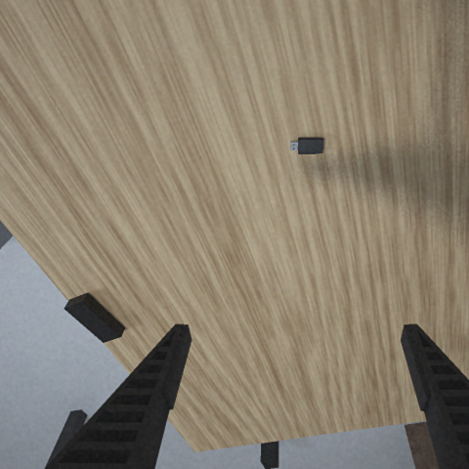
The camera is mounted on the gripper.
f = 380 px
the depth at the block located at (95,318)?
442 mm
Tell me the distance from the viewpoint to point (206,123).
325 mm
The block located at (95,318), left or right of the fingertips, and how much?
228 mm left
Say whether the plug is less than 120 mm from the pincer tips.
no
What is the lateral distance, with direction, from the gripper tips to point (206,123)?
75 mm left
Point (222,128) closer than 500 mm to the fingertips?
yes
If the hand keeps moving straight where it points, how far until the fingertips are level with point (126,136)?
212 mm
